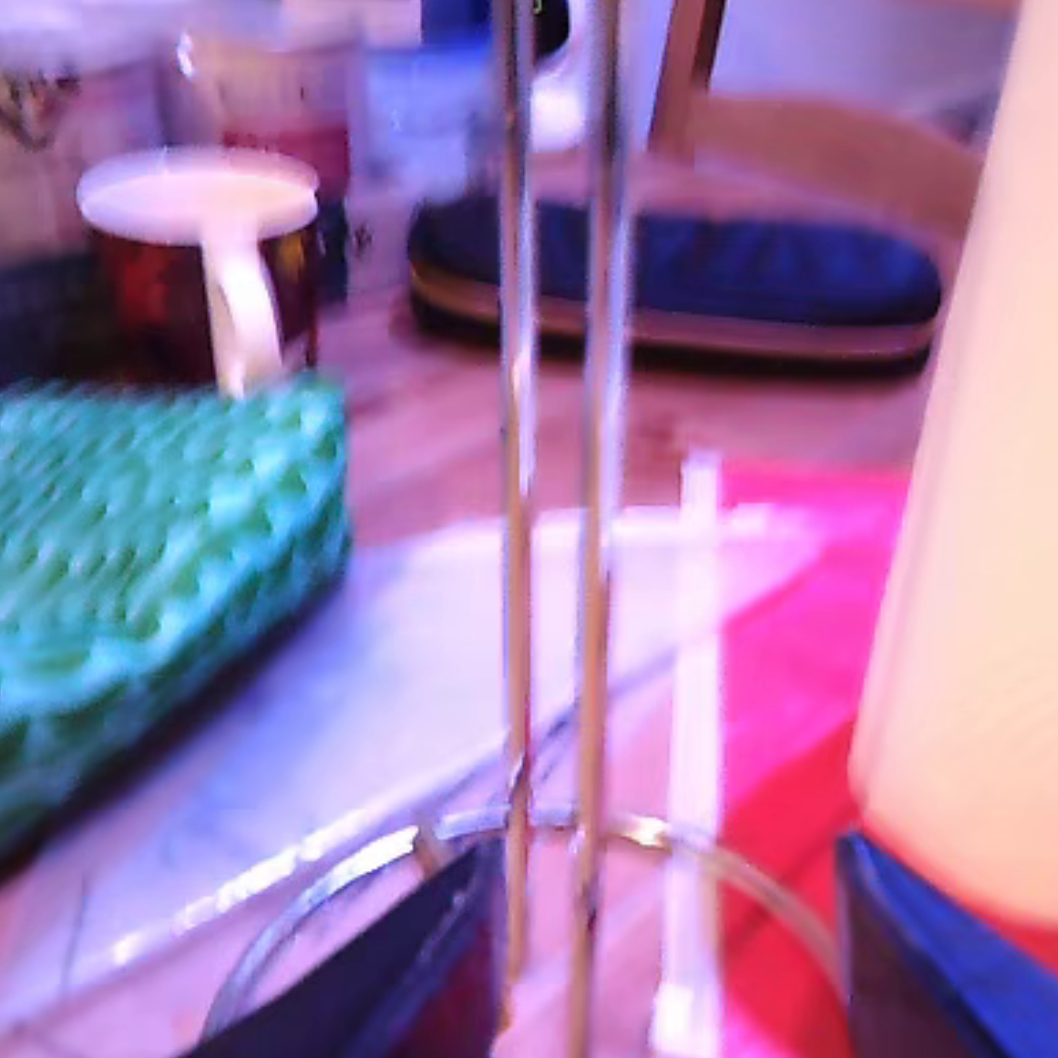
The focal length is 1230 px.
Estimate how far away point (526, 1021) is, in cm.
25.6
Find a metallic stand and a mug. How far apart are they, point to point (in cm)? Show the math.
Metallic stand: pixel (427, 843), depth ≈ 29.5 cm
Mug: pixel (203, 233), depth ≈ 42.4 cm
Difference across the image ≈ 20.8 cm
Depth difference = 42.4 - 29.5 = 12.9 cm
Distance = √(difference across the image² + depth difference²) = √(20.8² + 12.9²) = 24.5 cm
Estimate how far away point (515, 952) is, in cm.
26.9
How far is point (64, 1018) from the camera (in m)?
0.251
